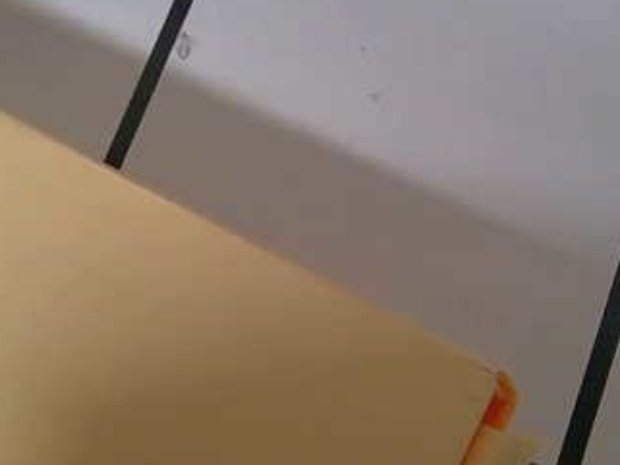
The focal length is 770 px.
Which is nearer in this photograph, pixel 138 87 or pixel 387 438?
pixel 387 438

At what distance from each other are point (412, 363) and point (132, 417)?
0.123ft

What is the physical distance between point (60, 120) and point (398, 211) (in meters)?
0.071

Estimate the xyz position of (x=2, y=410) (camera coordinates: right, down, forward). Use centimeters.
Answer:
(-4.0, 2.3, 9.9)

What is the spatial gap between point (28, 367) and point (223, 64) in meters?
0.078

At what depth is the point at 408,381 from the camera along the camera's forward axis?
3.97 inches

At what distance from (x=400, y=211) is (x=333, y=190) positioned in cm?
1.4

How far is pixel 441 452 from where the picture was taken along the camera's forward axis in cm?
9.8

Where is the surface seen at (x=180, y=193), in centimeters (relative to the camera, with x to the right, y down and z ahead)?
(-2.5, -0.8, 15.0)

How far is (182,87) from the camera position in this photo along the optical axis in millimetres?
155

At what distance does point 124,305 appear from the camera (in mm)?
103

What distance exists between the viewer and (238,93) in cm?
15.4

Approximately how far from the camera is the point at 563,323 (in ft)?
0.455

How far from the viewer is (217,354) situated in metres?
0.101

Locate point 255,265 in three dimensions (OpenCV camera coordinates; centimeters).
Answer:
(-0.7, 0.5, 10.5)

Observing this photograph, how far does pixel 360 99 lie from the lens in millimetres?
151

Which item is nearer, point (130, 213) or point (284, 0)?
point (130, 213)

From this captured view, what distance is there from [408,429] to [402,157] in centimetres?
6.4

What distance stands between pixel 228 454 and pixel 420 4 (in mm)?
100

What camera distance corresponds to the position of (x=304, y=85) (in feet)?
0.502

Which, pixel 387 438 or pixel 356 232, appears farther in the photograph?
pixel 356 232
